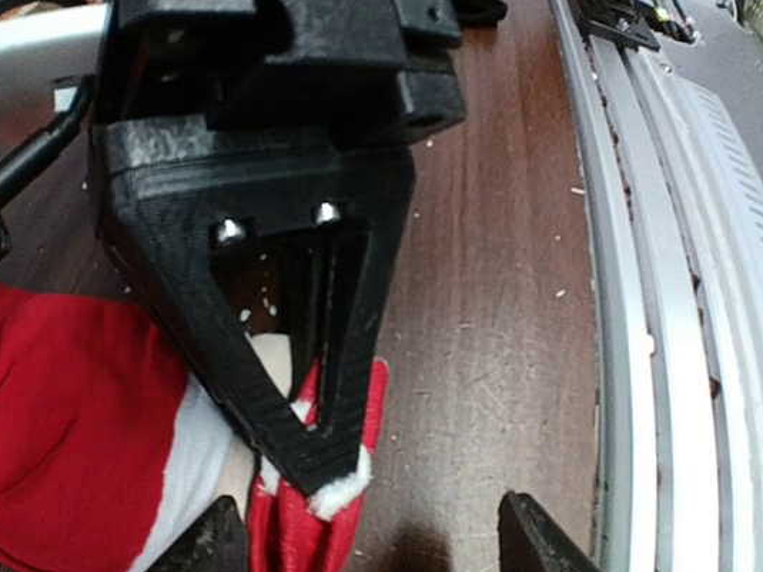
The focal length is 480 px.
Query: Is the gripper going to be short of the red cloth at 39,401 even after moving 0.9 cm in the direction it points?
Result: yes
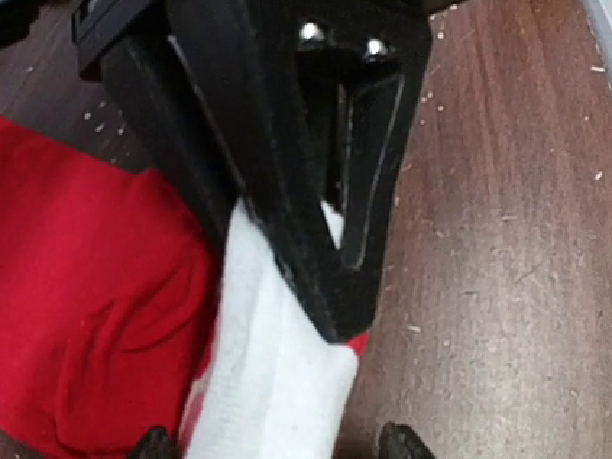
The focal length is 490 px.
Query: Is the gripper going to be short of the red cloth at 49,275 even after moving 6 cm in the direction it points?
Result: no
